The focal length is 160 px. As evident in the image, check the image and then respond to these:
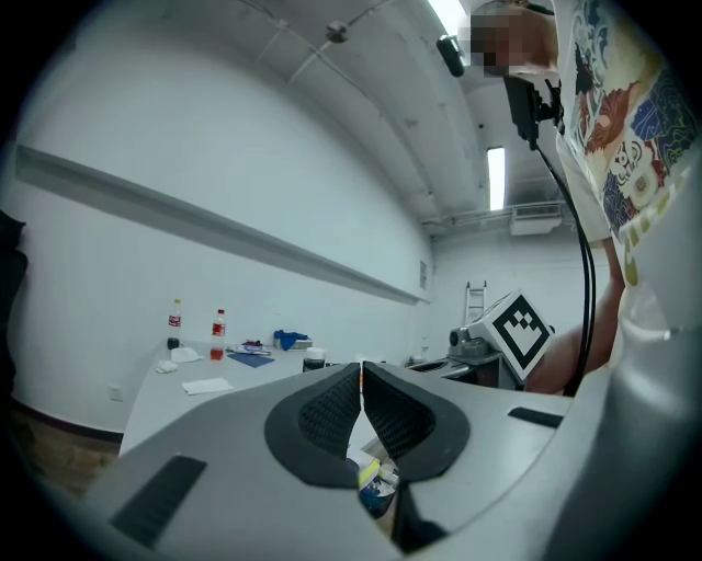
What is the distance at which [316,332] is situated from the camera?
1382mm

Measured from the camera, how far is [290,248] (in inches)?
45.90

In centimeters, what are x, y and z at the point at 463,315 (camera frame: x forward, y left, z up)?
(290.3, -208.6, -68.9)

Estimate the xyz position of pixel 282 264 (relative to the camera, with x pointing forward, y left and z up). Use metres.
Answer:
(1.183, 0.555, 0.115)

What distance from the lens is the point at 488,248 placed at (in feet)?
9.172

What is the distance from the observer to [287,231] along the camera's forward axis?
1085mm

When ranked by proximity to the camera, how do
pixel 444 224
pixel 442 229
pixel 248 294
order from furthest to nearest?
1. pixel 442 229
2. pixel 444 224
3. pixel 248 294

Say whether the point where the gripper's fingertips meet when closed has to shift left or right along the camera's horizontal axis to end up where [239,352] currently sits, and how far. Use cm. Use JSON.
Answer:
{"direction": "left", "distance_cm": 66.0}

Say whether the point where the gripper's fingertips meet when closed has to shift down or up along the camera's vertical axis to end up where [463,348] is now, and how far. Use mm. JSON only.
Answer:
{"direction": "down", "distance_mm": 24}

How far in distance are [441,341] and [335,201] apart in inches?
125.02

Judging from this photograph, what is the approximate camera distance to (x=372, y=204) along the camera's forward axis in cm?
185.6

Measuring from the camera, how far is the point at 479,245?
2908 millimetres

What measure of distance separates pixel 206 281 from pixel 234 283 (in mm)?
170

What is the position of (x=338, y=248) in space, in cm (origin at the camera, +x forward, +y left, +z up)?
(144.0, 16.0, 27.9)

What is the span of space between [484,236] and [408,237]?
182.0 cm

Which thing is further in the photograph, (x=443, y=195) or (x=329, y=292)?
(x=443, y=195)

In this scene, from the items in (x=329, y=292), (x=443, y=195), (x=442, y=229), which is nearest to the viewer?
(x=329, y=292)

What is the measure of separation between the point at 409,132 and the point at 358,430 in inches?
103.11

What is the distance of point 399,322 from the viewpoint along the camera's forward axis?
2.478 metres

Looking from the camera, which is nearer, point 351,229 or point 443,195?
point 351,229

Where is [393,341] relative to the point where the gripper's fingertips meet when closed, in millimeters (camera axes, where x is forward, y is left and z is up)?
(2234, -531, -856)

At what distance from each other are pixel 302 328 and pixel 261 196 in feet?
3.335

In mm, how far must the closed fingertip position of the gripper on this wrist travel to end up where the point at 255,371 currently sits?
753

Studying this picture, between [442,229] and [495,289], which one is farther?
[442,229]

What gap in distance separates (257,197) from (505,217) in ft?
12.070

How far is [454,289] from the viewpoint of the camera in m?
3.101

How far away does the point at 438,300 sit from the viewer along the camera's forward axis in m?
3.264
